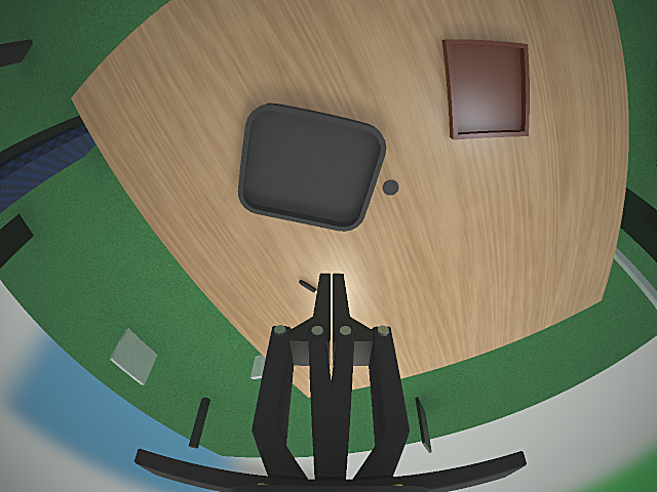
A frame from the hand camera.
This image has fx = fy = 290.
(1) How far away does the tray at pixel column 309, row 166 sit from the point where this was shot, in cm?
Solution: Close to 41.8 cm.
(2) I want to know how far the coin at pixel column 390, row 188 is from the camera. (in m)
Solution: The coin at pixel column 390, row 188 sits about 0.435 m away.
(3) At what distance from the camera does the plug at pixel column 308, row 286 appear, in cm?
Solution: Close to 54.3 cm.
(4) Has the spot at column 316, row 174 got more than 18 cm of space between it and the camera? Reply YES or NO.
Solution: YES
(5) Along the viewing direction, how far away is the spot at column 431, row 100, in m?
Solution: Estimated at 0.358 m.
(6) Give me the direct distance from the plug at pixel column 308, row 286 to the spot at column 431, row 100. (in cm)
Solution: They're about 38.0 cm apart.
